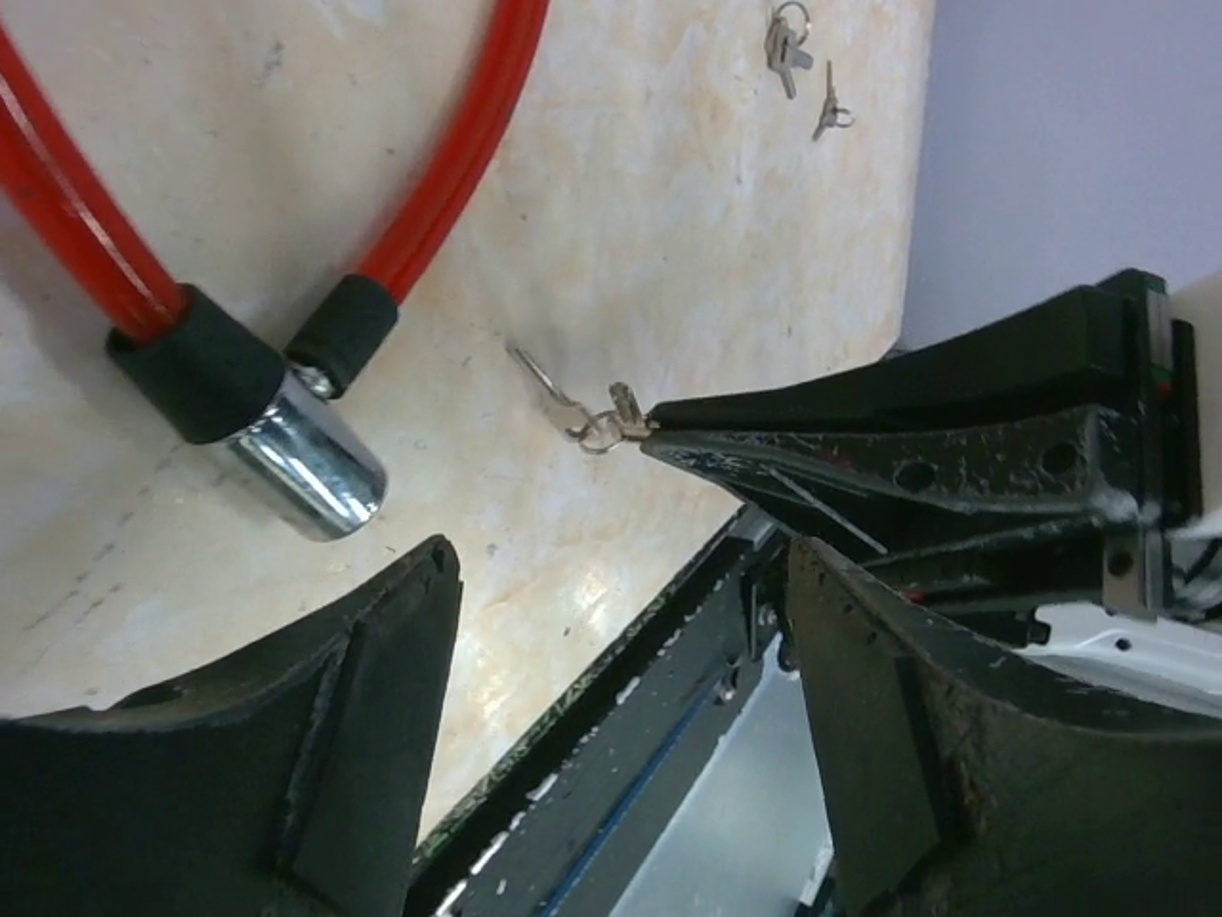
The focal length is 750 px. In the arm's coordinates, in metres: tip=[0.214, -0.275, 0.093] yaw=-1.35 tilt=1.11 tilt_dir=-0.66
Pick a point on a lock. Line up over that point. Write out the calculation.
Lock: at (289, 430)
Going straight down, the gripper lands at: (357, 488)
Offset right in the image ≈ -0.033 m
Offset up in the image ≈ 0.026 m
Image right, in the arm's axes = (cos(yaw), sin(yaw)) = (cos(-1.35), sin(-1.35)) = (0.219, -0.976)
Image up, in the arm's axes = (-sin(yaw), cos(yaw)) = (0.976, 0.219)
Move = offset right × image right + offset up × image up = -0.033 × (0.219, -0.976) + 0.026 × (0.976, 0.219) = (0.018, 0.038) m
Goal = tip + move = (0.214, -0.275) + (0.018, 0.038) = (0.232, -0.237) m
Distance to move = √(0.018² + 0.038²) = 0.042 m
Lined up already (within 0.02 m)? 0.042 ≥ 0.02, so no
